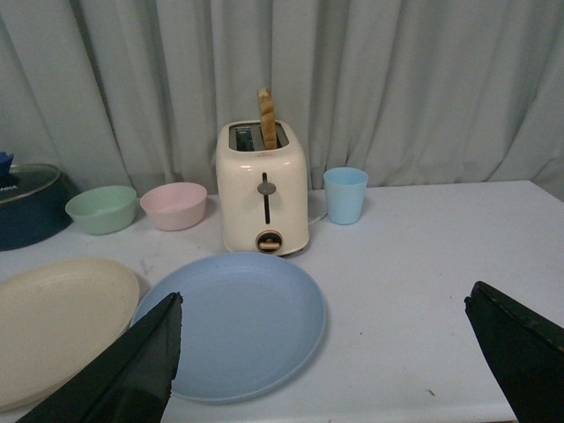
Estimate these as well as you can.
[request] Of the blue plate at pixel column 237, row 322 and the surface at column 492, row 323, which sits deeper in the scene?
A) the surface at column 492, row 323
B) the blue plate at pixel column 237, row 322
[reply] B
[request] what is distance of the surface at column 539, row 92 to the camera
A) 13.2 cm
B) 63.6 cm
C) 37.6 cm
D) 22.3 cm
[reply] B
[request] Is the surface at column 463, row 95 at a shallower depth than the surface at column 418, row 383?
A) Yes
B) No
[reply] B
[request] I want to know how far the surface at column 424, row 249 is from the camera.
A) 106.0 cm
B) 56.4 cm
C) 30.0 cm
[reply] B
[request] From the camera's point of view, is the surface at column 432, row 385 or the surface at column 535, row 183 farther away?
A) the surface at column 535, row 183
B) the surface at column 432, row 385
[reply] A
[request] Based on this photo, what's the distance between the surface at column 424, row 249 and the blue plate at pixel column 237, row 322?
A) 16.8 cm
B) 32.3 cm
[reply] B
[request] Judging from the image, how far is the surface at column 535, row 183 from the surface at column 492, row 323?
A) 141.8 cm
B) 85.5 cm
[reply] B
